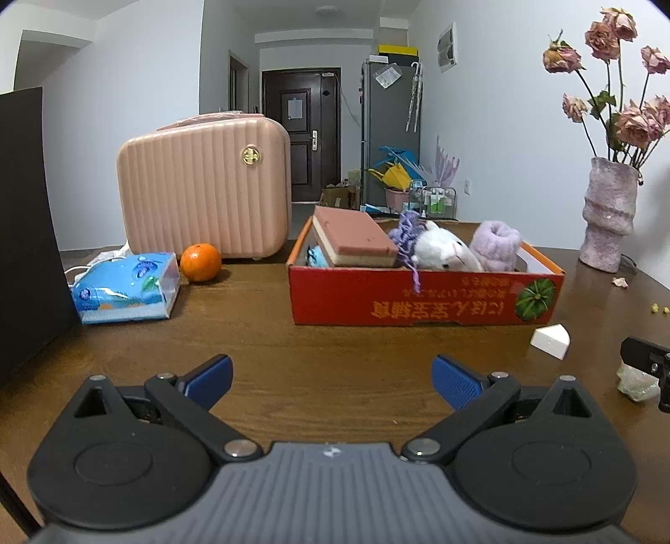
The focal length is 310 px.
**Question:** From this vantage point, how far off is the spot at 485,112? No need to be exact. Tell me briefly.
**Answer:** About 1.4 m from the camera.

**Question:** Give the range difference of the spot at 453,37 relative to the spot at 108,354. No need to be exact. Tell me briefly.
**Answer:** Roughly 1.3 m.

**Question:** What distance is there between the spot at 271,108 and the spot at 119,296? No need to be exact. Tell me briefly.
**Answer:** The distance is about 4.6 m.

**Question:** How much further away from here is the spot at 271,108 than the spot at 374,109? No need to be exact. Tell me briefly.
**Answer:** Just about 1.5 m.

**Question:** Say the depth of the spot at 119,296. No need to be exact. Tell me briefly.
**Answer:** Approximately 0.3 m.

